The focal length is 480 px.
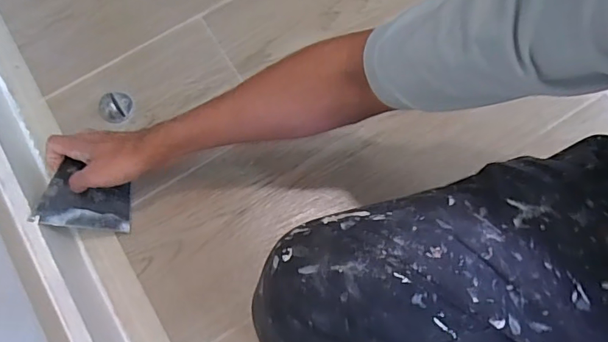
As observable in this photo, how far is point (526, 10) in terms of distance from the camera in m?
0.264

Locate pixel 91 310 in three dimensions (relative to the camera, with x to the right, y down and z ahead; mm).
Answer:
(-249, 163, 547)

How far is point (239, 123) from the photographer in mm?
461

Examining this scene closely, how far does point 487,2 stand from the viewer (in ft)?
0.946

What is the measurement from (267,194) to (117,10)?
0.335 metres

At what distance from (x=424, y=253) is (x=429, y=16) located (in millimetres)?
177

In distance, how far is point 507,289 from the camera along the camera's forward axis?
1.267 feet

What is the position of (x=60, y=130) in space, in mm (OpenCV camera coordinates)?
(-319, -53, 612)

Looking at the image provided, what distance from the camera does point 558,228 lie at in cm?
41.1

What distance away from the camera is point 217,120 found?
47.5cm

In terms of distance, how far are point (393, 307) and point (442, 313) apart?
0.042 m

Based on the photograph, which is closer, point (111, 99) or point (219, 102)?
point (219, 102)

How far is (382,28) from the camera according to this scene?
1.249 ft

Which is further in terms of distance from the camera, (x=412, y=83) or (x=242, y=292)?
(x=242, y=292)

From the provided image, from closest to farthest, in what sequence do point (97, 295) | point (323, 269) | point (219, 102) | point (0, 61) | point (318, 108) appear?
point (323, 269)
point (318, 108)
point (219, 102)
point (97, 295)
point (0, 61)

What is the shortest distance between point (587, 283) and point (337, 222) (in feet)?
0.699

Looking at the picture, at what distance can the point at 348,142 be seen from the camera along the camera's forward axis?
0.617 meters

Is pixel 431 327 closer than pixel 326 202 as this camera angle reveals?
Yes

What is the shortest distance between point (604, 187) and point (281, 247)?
0.980ft

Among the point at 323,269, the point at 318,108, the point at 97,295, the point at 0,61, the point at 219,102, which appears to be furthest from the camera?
the point at 0,61

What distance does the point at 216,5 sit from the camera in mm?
672

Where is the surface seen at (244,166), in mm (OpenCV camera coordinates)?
(-77, -6, 608)

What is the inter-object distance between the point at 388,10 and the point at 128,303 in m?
0.522
